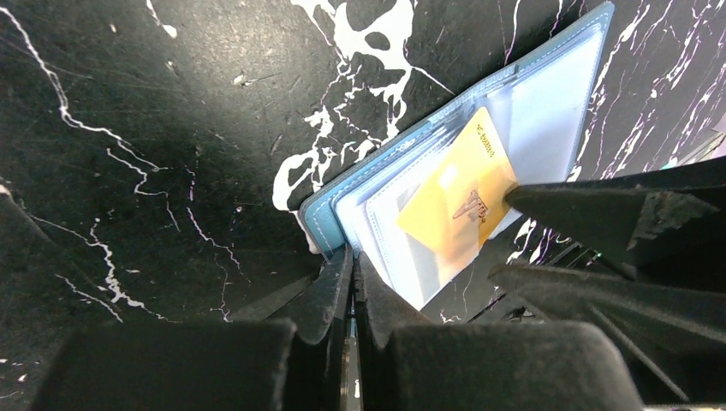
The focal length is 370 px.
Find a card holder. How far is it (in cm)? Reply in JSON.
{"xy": [532, 94], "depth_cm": 15.9}
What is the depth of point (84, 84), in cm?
7.4
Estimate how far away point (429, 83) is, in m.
0.129
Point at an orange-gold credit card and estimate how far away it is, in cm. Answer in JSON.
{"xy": [452, 214], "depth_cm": 16.3}
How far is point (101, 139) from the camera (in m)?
0.081
